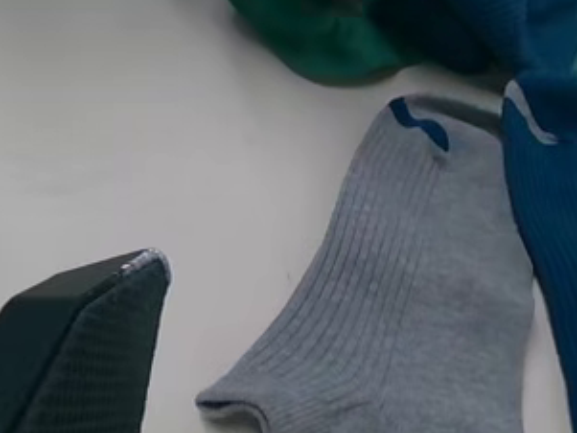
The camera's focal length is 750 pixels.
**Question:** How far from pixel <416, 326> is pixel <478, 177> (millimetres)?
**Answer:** 80 mm.

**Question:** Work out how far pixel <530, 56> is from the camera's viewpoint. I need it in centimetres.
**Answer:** 33.6 cm.

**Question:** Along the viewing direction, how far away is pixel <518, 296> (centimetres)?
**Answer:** 25.2 cm.

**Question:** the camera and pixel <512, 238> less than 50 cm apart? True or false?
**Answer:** True.

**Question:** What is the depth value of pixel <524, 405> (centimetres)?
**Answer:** 23.3 cm.

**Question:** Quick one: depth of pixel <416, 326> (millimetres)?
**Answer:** 244 mm.

